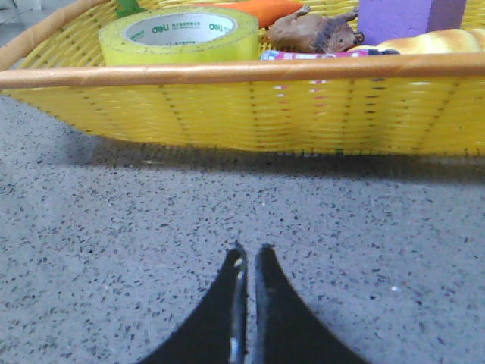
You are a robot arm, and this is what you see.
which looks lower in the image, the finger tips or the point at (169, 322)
The point at (169, 322).
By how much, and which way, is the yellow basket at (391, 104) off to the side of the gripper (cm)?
7 centimetres to the right.
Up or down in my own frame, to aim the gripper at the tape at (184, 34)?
Up.
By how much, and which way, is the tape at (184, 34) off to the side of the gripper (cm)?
5 centimetres to the left.
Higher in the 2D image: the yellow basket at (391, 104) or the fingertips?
The yellow basket at (391, 104).
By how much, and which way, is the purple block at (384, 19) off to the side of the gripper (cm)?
12 centimetres to the right.
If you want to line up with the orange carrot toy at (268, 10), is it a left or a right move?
Right.
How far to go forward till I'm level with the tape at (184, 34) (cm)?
23 centimetres.
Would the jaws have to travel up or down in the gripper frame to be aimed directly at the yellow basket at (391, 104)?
Up.
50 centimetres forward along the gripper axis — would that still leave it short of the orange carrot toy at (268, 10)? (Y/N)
N.
